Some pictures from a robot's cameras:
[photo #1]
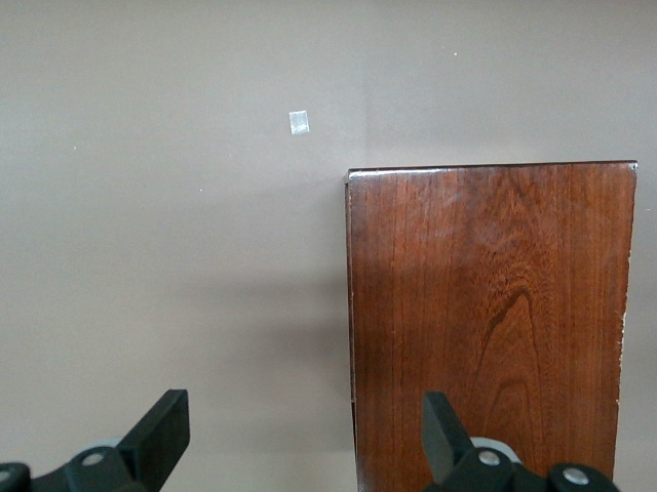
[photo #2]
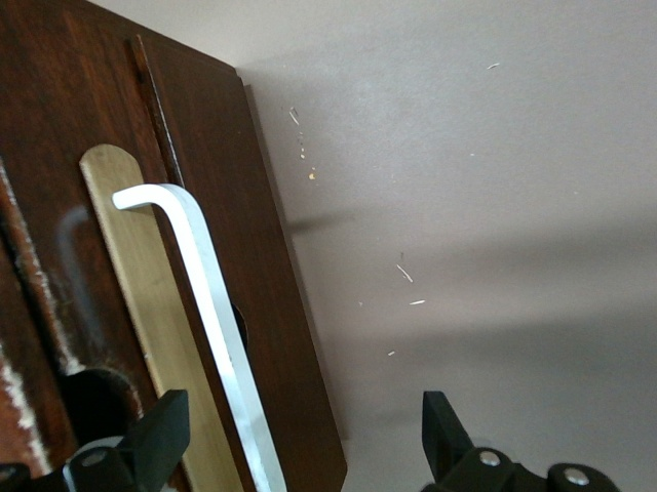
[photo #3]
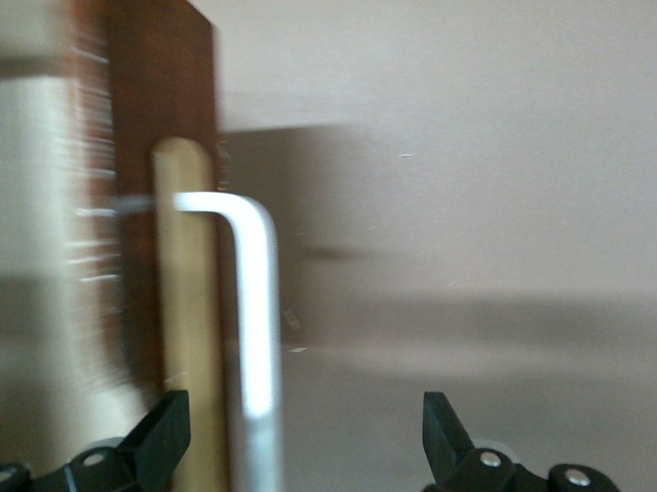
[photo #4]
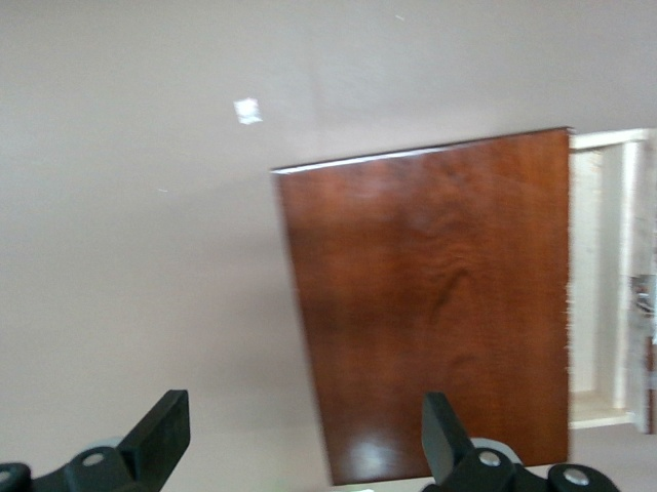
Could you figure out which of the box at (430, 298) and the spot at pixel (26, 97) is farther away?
the spot at pixel (26, 97)

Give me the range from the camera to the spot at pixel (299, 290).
37.4 cm

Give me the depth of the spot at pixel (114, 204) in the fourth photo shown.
57.2 cm

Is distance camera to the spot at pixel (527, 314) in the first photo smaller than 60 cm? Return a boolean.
true

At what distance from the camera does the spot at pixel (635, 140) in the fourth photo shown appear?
38.0 cm

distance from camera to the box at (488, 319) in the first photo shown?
36.8 cm

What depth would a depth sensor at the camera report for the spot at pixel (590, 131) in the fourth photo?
52.8 cm

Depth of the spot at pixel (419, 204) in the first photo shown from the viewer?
35.3 cm

